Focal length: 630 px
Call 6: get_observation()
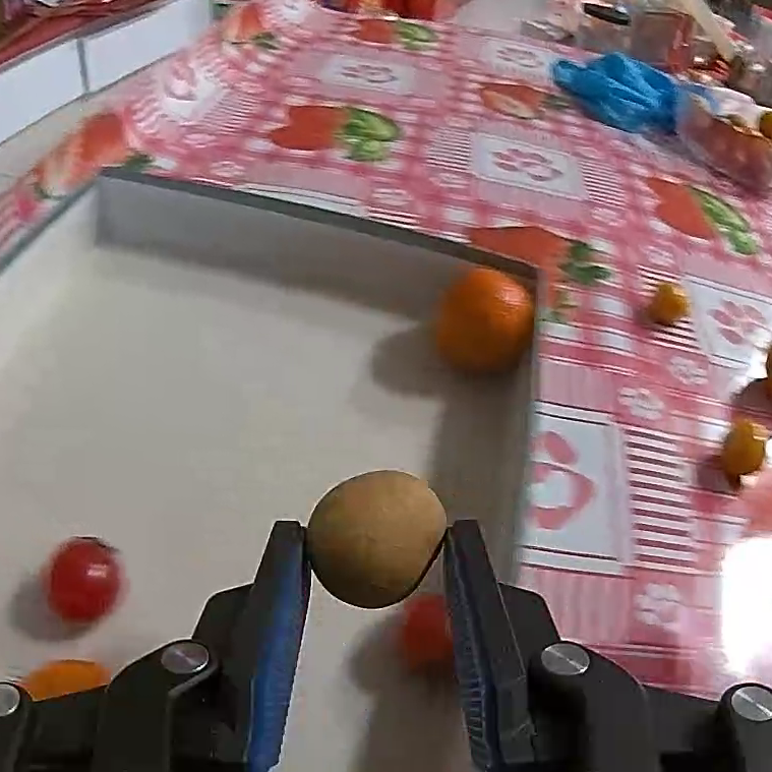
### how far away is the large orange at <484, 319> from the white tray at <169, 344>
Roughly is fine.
12 cm

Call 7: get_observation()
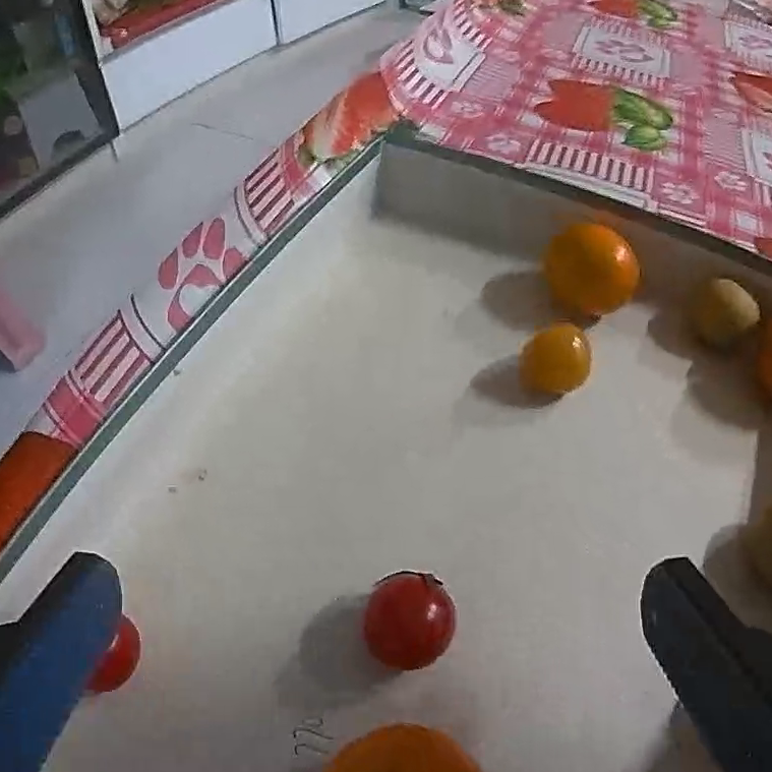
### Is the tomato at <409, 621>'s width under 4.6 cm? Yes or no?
yes

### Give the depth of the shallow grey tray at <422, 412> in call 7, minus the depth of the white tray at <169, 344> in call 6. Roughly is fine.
-3 cm

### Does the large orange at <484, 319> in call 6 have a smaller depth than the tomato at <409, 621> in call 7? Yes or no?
no

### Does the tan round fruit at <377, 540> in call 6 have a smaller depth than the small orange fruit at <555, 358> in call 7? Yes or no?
yes

